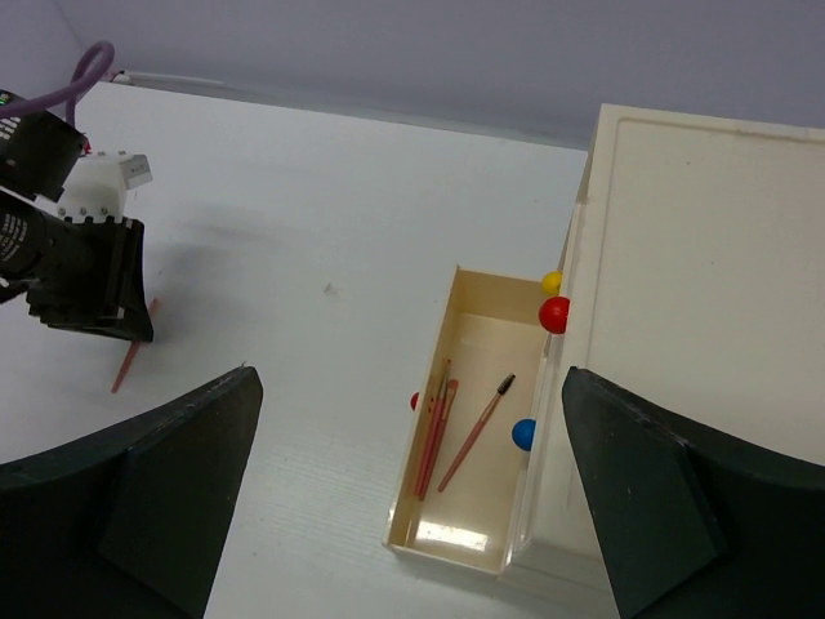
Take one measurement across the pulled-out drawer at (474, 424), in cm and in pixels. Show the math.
Physical size ≈ 23.1 cm
Opposite edges: (445, 560), (506, 275)
Apparent size = √((506 - 445)² + (560 - 275)²) = 291 px
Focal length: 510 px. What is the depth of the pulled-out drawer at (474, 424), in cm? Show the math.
Depth = focal length × physical size / apparent size = 510 × 23.1 / 291 = 40.5 cm
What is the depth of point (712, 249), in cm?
22.3
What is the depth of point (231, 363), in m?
0.48
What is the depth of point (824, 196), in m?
0.23
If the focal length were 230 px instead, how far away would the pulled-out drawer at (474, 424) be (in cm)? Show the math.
Depth = focal length × physical size / apparent size = 230 × 23.1 / 291 = 18.3 cm
